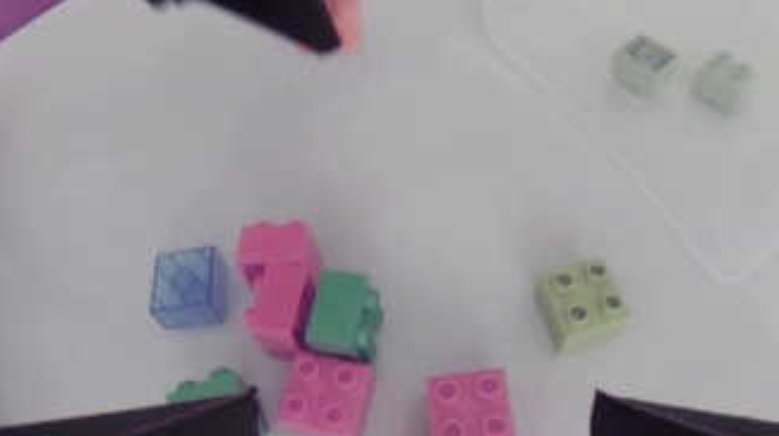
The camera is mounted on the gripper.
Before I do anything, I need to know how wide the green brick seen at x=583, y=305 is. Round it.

roughly 3 cm

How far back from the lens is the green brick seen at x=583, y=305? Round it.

roughly 22 cm

